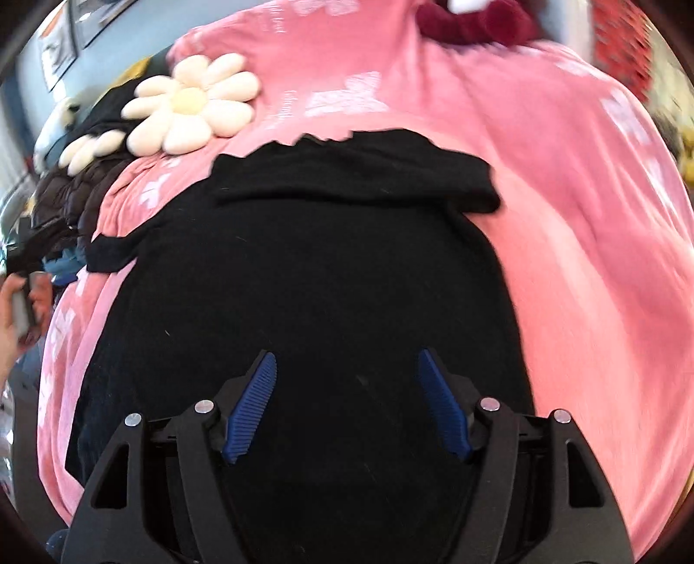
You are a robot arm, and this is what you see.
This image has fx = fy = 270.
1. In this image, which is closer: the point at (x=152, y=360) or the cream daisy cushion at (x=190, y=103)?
the point at (x=152, y=360)
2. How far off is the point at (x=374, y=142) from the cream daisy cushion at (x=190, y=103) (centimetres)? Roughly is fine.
~78 cm
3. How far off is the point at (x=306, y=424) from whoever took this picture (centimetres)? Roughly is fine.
~13 cm
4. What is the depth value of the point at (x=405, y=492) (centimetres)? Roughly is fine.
~10 cm
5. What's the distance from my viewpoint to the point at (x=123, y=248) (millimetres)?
~325 mm
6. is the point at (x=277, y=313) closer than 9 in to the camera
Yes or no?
yes
